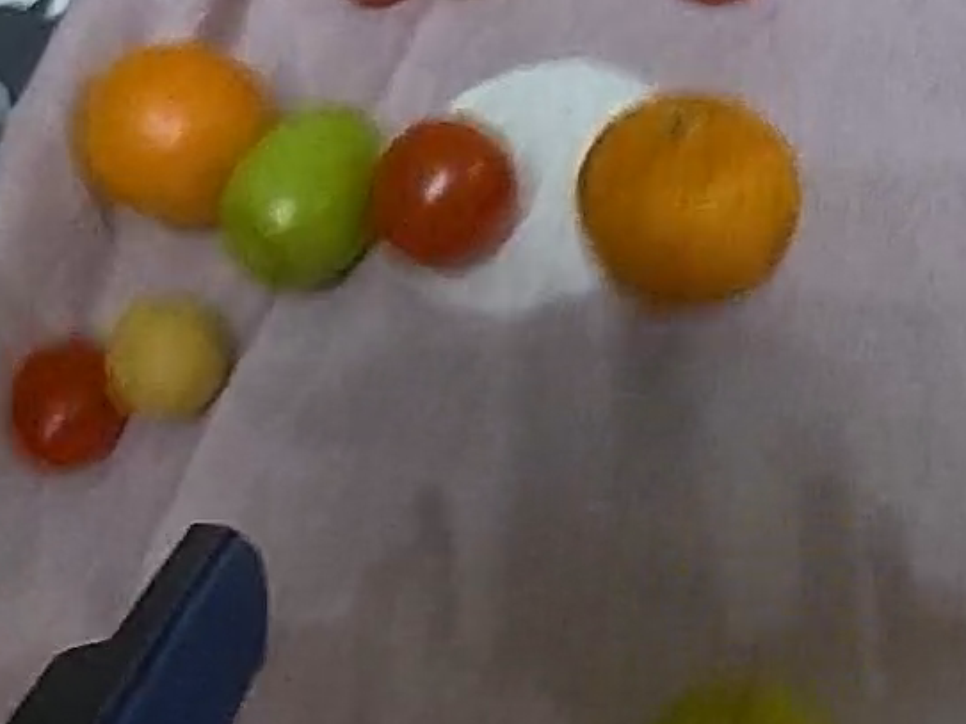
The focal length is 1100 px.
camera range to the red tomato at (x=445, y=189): 20.5cm
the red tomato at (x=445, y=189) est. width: 2.8cm
